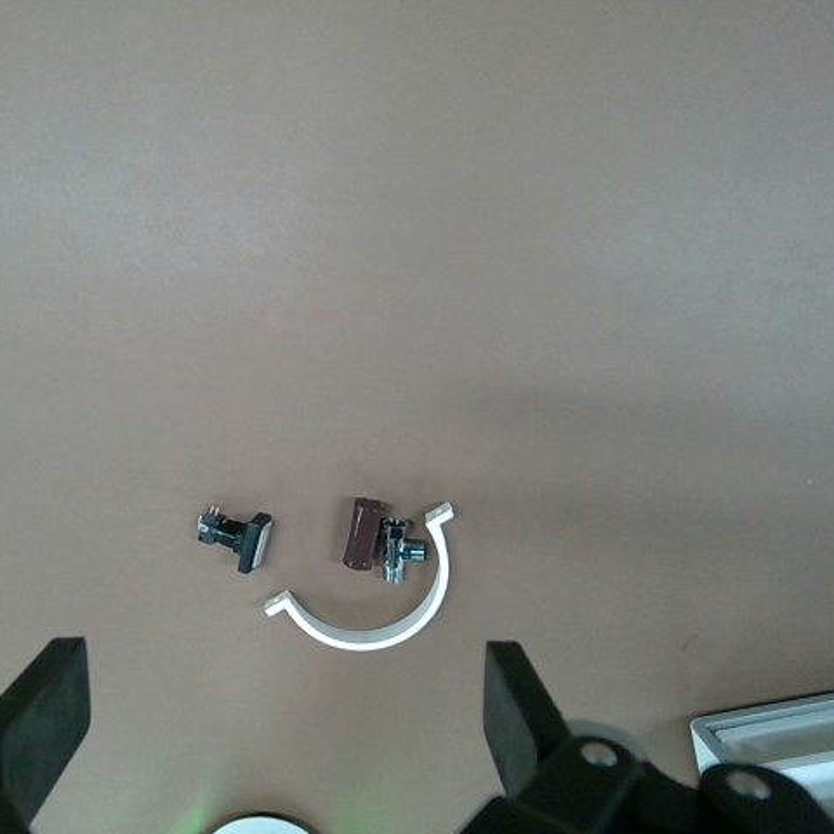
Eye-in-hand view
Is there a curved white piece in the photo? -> Yes, there is a white piece bent into an arc.
In this picture, the spot seen at (364, 532) is left of the gripper or right? -> right
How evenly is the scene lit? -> The light is soft and somewhat uneven, with faint bright and shadowed patches on the surface.
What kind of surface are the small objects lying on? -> A plain, brownish-beige flat surface
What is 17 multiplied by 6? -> 102
Tell me the along-axis distance from the gripper's tips to the spot seen at (364, 532). Answer in centimeters. Just the number. -> 44.0
